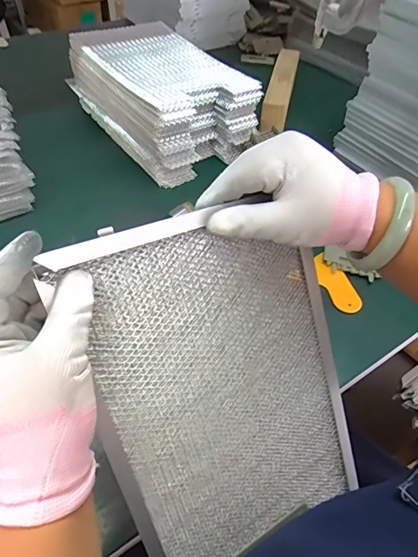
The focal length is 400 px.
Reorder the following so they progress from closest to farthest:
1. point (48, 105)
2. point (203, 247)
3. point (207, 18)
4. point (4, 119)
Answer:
point (203, 247) → point (4, 119) → point (207, 18) → point (48, 105)

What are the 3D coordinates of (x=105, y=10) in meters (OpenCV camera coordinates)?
(-0.562, -1.450, 2.160)

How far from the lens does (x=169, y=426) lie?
0.296 metres

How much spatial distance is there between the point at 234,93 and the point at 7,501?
629 millimetres

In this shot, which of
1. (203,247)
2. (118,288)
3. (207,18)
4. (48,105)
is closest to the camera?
(118,288)

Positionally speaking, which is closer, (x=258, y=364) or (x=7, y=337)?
(x=7, y=337)

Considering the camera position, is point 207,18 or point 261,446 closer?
point 261,446

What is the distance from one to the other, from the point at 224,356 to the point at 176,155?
0.430 metres

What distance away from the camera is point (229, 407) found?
31.8 centimetres

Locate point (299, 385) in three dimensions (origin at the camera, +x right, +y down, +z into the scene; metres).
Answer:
(0.081, 0.096, 0.358)

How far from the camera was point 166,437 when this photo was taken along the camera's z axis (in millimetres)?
296

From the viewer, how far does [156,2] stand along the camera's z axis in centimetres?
101.9

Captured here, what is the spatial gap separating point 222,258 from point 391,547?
199 mm

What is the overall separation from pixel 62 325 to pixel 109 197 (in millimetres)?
509

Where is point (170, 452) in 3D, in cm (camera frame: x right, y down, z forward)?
(-2.9, 13.1, 30.0)

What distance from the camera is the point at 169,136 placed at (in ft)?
2.027

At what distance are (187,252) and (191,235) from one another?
0.042 feet

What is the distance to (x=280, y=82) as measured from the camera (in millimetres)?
795

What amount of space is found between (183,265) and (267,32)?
1013 millimetres

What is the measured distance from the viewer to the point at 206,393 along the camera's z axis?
0.306 m

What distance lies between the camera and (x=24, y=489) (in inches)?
8.02

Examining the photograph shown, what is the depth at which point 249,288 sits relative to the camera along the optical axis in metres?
0.314

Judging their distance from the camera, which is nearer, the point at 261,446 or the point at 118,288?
the point at 118,288
